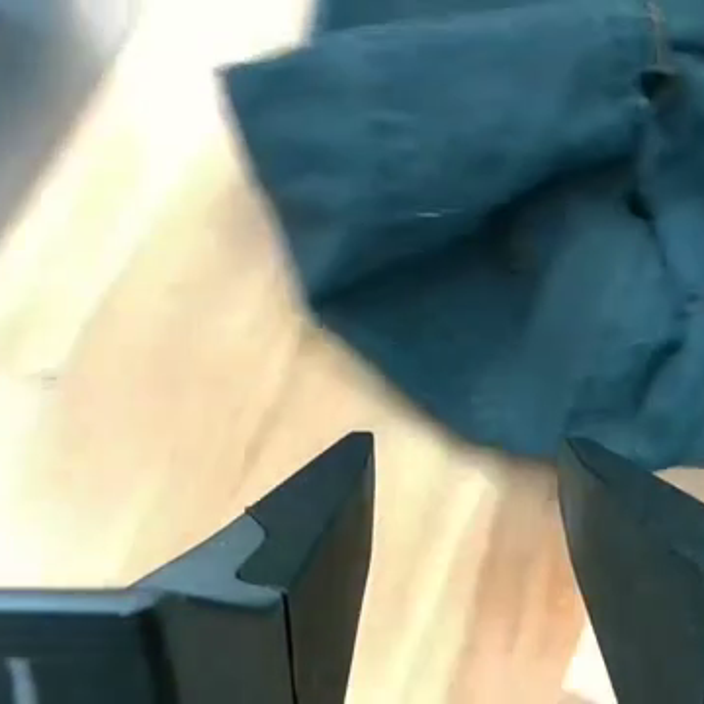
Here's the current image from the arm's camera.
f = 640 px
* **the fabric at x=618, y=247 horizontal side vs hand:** Right.
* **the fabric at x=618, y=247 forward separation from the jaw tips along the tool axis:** 0.090 metres.
